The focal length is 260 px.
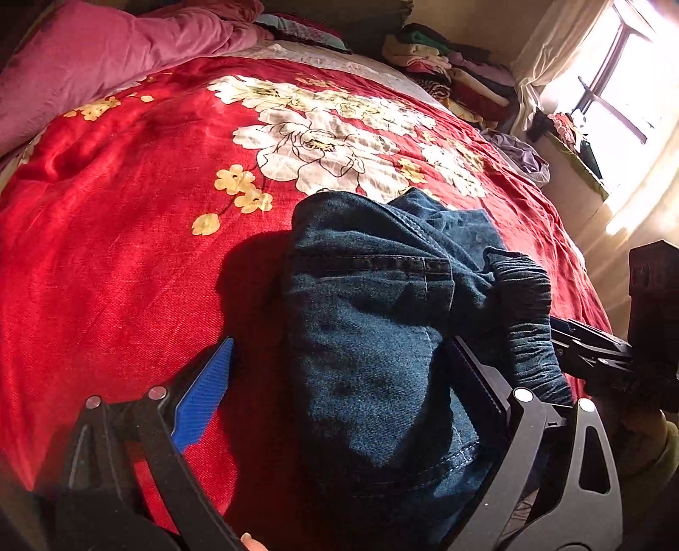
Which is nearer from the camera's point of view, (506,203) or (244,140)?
(244,140)

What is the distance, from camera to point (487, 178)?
361mm

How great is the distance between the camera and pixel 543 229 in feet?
0.992

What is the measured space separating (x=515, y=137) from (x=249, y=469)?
6.603 ft

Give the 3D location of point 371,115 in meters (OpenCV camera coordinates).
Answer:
(0.044, -0.211, 0.312)

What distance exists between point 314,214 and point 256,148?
10.8 cm

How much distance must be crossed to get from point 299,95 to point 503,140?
1642mm

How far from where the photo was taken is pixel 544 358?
0.292 ft

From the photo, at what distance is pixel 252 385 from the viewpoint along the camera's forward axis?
0.320ft

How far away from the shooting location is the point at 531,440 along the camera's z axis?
43 millimetres

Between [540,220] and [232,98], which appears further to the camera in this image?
[540,220]

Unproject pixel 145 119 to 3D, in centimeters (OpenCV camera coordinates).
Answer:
(-19.2, -14.9, 17.3)

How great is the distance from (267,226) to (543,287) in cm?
15.3

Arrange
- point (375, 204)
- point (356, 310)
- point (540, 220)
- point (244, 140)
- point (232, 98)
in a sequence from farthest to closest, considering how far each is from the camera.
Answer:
point (540, 220) → point (232, 98) → point (244, 140) → point (375, 204) → point (356, 310)

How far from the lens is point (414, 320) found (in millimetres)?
105

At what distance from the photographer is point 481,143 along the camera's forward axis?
0.529 m

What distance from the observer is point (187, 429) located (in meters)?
0.060
